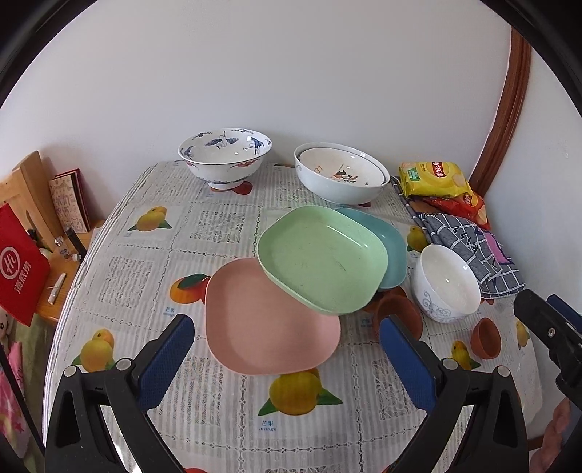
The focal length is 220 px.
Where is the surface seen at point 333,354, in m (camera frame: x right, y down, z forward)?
(0.052, 0.116, 0.233)

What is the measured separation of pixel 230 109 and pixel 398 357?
1.732ft

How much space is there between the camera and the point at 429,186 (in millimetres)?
421

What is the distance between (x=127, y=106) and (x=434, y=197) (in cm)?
79.8

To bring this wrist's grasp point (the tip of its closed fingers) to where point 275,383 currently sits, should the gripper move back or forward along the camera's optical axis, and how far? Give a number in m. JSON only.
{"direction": "forward", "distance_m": 0.076}

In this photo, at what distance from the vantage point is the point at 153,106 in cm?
37.5

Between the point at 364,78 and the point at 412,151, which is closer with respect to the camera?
the point at 364,78

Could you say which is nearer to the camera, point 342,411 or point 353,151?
point 342,411

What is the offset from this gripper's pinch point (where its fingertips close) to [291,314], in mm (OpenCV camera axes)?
(6, 37, 126)

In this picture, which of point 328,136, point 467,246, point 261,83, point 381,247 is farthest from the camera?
point 328,136

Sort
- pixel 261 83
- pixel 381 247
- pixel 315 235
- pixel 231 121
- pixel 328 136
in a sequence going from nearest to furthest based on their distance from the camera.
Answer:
pixel 381 247, pixel 315 235, pixel 261 83, pixel 231 121, pixel 328 136

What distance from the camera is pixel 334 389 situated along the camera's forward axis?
207 millimetres

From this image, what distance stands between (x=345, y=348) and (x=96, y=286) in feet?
1.170

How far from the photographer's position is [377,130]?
0.464 meters

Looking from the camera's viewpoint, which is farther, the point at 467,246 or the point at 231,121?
the point at 231,121

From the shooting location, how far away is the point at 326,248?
287 mm

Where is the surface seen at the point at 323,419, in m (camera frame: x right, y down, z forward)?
(0.037, 0.172, 0.183)

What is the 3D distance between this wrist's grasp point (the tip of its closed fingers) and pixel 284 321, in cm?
12.8

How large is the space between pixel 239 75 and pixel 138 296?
462 millimetres

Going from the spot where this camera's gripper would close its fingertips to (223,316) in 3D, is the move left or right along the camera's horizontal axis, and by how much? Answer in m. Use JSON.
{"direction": "left", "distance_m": 0.073}

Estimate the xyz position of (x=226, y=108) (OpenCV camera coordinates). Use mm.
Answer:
(-137, -325, 414)

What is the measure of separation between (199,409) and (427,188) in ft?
1.868

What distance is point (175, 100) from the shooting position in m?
0.379

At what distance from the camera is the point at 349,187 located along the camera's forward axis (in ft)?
1.146

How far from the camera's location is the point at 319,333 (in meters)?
0.238

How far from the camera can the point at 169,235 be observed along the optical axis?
320 millimetres

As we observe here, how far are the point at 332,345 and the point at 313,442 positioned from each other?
110 mm
